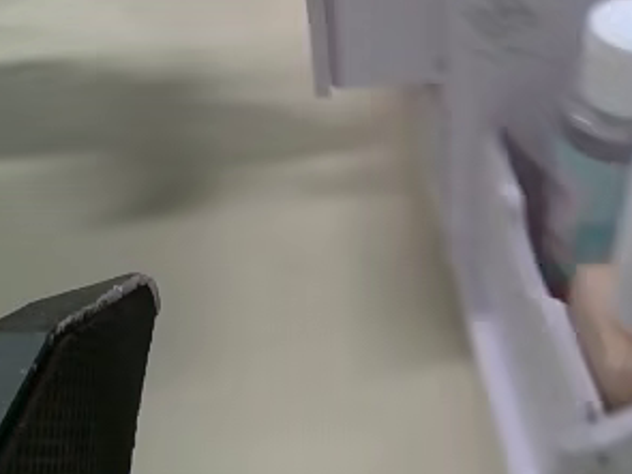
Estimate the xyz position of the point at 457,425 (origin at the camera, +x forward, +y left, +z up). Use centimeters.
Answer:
(25.3, -4.3, -5.7)

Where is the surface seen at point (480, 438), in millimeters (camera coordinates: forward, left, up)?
(250, -49, -60)

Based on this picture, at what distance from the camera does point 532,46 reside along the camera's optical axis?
0.232 meters

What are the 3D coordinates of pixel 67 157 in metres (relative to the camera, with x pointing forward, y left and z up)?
(0.357, 0.103, 0.033)

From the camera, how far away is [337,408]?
0.262 meters

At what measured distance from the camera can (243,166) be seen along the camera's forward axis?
1.122 feet

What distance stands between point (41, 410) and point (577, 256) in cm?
17.9

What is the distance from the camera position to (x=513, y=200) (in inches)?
8.88

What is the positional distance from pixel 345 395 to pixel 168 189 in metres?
0.120

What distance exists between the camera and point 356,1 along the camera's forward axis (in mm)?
229

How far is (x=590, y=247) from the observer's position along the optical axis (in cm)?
22.0

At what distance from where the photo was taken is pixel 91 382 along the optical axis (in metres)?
0.082

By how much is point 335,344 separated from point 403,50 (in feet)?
0.323

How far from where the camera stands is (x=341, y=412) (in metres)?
0.260

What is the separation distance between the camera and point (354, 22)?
0.234 meters

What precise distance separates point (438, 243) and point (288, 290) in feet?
0.187
